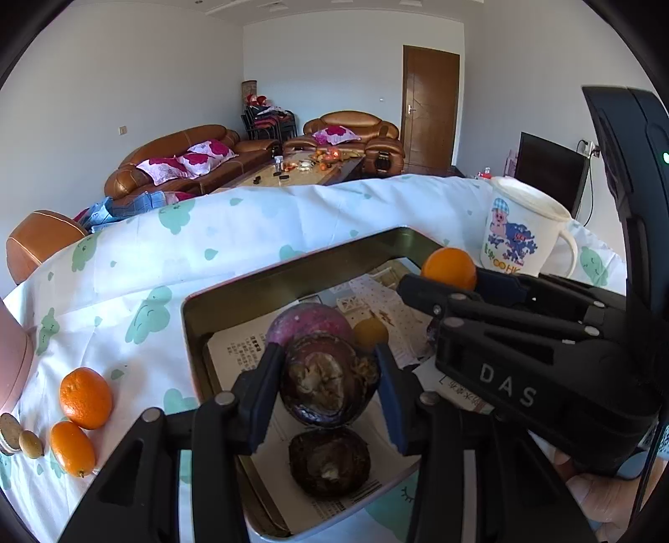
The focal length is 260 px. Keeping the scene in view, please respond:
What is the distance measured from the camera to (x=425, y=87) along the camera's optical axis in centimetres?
286.8

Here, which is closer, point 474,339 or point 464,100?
point 474,339

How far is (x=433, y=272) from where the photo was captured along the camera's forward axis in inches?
5.34

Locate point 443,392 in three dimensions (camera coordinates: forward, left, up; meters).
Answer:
(0.142, -0.074, -0.068)

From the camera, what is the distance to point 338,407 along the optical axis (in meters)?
0.09

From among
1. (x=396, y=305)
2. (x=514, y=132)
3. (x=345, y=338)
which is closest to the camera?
(x=345, y=338)

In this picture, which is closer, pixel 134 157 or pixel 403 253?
pixel 403 253

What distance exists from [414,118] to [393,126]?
1.806 ft

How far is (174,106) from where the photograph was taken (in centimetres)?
210.7

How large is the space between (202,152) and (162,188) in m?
0.96

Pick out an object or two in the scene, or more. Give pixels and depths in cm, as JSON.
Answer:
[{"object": "dark mangosteen", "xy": [326, 384], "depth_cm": 9.7}]

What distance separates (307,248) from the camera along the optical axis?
24.6 cm

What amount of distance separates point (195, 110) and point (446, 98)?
368.5 cm

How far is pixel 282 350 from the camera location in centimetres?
11.3

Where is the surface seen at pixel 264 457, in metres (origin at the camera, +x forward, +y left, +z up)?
(0.115, 0.035, -0.095)

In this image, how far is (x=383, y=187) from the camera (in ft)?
0.90

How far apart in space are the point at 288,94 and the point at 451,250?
4461 millimetres

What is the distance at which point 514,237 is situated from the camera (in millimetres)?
197
